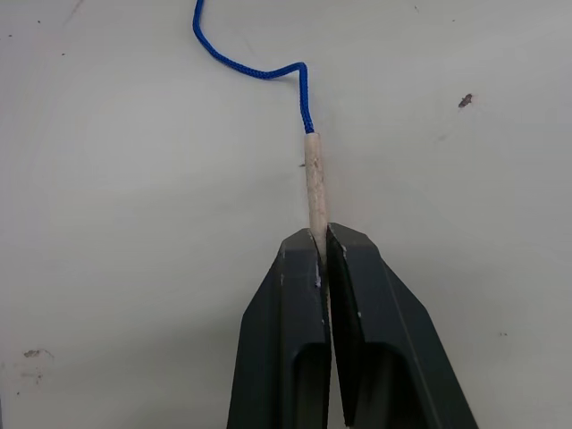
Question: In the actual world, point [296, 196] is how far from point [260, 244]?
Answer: roughly 0.7 inches

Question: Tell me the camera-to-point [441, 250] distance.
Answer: roughly 3.9 inches

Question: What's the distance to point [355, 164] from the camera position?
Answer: roughly 4.3 inches

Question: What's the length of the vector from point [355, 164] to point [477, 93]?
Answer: roughly 2.1 inches

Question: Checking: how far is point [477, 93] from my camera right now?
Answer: roughly 4.7 inches

